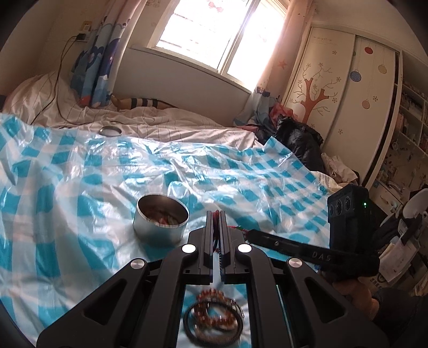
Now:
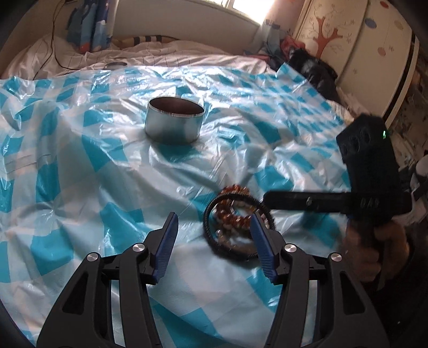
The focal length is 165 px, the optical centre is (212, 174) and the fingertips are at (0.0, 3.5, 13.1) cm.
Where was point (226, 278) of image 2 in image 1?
out of view
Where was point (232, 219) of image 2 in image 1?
[207, 321]
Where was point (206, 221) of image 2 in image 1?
[186, 319]
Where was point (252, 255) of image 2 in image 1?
[222, 345]
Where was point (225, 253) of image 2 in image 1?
[200, 343]
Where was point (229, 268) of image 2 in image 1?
out of view
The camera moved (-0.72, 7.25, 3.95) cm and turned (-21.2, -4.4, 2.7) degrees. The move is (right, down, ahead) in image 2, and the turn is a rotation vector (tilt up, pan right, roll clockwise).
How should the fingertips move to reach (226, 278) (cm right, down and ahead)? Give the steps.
Same point in image 1: out of view, so can't triangulate
Depth ≈ 12.4 cm
Right of the camera ≈ 1.3 cm
Down from the camera ≈ 9.1 cm
Offset = (right, down, depth) - fingertips = (1.3, 9.1, 12.4) - (0.0, 3.5, 13.1) = (1.3, 5.6, -0.7) cm
Is that point where the fingertips would close? no
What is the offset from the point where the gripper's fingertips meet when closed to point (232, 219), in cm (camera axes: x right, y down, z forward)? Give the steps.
Same point in image 1: (207, 321)
Lens distortion: too large to triangulate
Depth ≈ 16.8 cm
Right of the camera ≈ 2.1 cm
Down from the camera ≈ 4.8 cm
Offset = (right, down, depth) - fingertips = (2.1, 4.8, 16.8) - (0.0, 3.5, 13.1) = (2.1, 1.3, 3.7) cm
Is that point where the fingertips would close? no
